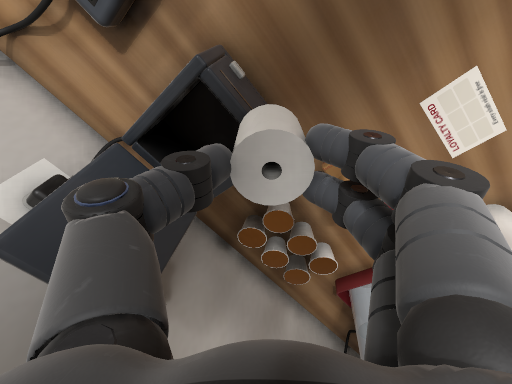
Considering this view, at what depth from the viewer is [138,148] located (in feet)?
0.823

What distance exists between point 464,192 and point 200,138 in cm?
27.6

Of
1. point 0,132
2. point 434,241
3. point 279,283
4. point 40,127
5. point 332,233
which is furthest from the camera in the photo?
point 279,283

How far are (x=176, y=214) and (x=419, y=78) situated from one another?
0.283 metres

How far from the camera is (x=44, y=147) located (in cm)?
28.6

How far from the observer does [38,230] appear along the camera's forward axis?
0.174 m

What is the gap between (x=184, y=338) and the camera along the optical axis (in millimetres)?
308

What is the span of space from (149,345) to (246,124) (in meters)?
0.131

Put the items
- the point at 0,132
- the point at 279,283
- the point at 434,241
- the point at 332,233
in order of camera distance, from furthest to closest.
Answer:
1. the point at 279,283
2. the point at 332,233
3. the point at 0,132
4. the point at 434,241

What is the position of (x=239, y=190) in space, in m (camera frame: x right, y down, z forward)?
(-0.010, -0.001, 0.153)

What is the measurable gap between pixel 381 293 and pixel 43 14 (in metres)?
0.398

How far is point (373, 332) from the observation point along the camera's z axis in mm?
76

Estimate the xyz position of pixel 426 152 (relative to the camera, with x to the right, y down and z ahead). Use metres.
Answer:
(0.209, -0.048, 0.303)

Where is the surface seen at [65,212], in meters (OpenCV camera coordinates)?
(-0.065, 0.007, 0.084)

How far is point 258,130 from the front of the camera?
0.439 ft

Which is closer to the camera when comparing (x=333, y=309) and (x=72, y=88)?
(x=72, y=88)

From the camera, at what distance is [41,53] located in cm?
29.1

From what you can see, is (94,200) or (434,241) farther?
(94,200)

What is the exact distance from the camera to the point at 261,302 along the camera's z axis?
0.451 meters

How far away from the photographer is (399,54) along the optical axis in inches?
9.72

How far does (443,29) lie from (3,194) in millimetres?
445

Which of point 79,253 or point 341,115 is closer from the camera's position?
point 79,253

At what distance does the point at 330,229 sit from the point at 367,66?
0.779 feet
